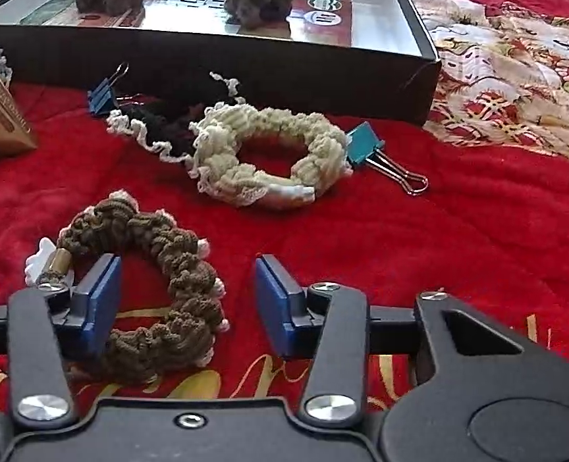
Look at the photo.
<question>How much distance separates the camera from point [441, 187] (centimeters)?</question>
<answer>Estimated at 22.9 cm.</answer>
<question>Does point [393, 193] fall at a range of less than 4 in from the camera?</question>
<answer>No</answer>
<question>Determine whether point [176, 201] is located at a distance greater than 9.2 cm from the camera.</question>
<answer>Yes</answer>
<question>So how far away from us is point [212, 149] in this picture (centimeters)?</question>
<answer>That's 20.1 cm.</answer>
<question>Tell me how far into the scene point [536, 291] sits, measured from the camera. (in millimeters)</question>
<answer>That's 186 mm.</answer>
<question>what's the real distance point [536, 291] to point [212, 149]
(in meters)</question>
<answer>Somewhere around 0.151 m.</answer>
